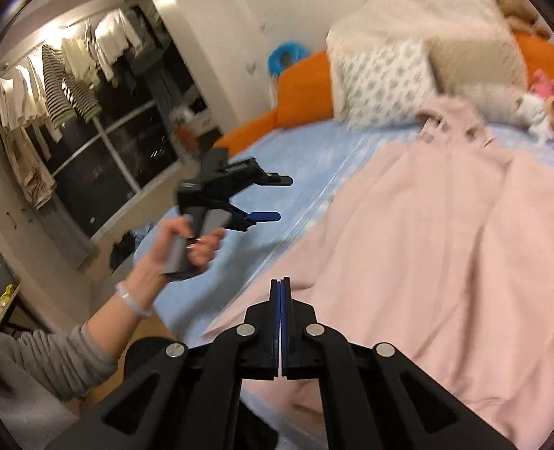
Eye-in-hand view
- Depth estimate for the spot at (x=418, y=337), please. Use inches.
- 8.0 in.
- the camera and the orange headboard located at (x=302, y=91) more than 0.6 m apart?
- Yes.
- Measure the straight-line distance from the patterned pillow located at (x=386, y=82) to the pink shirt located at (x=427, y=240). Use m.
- 0.692 m.
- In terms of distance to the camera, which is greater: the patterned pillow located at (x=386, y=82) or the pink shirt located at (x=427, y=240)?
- The patterned pillow.
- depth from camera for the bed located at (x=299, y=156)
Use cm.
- 87.6 cm.
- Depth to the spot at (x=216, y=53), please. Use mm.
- 1217 mm.
